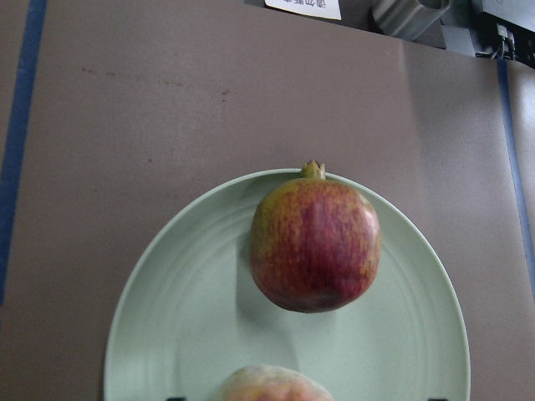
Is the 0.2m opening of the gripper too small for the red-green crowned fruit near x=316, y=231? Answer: No.
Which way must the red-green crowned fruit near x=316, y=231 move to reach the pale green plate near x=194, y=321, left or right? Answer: Left.
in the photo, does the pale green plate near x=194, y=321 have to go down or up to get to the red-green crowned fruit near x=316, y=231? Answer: Up.
